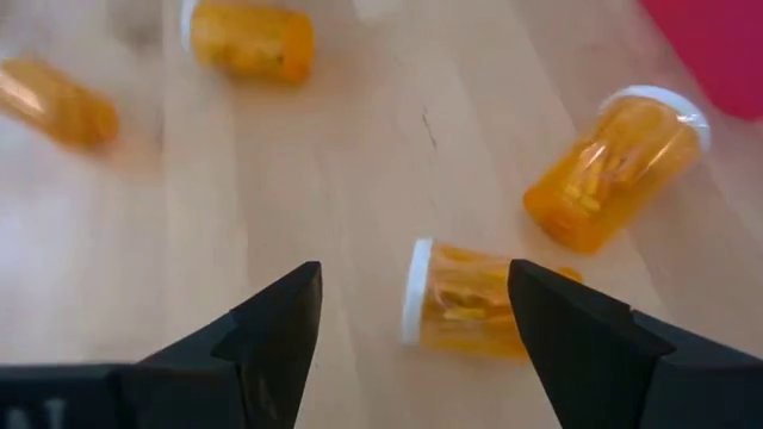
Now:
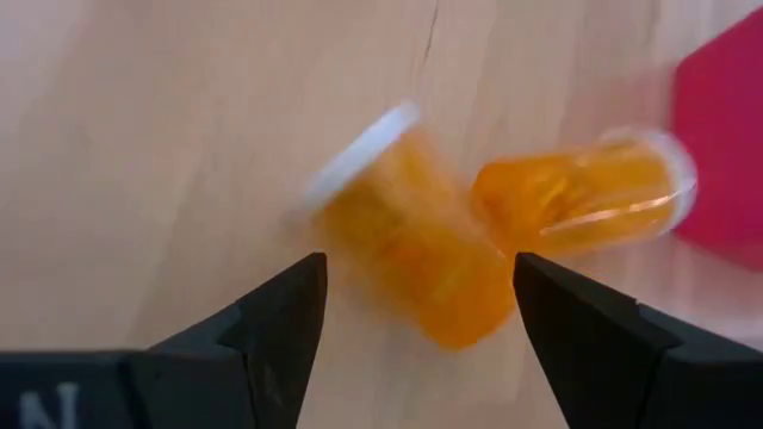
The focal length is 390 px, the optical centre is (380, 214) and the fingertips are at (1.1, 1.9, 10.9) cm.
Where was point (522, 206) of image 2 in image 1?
[570, 215]
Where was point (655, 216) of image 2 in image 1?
[679, 151]
